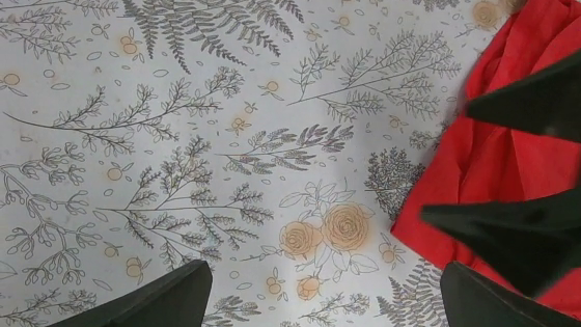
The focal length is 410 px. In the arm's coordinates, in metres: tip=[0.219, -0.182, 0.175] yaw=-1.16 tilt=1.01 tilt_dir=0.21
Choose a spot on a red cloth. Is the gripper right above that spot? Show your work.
Red cloth: at (485, 162)
Spot straight below the gripper: (262, 264)
Error right in the image ~ 0.187 m
Error up in the image ~ 0.088 m
Image right, in the arm's axes = (cos(yaw), sin(yaw)) = (cos(-1.16), sin(-1.16)) = (0.399, -0.917)
Image up, in the arm's axes = (-sin(yaw), cos(yaw)) = (0.917, 0.399)
Move = error right * image right + error up * image up = 0.187 * (0.399, -0.917) + 0.088 * (0.917, 0.399) = (0.155, -0.136) m
New position = tip + move = (0.219, -0.182) + (0.155, -0.136) = (0.374, -0.318) m
Distance to move = sqrt(0.155**2 + (-0.136)**2) = 0.206 m
Lined up (within 0.02 m)? 0.206 >= 0.02, so no
